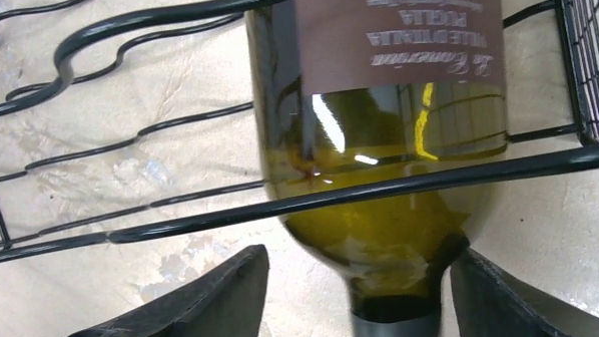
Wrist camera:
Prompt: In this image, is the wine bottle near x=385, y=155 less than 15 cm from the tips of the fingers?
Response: Yes

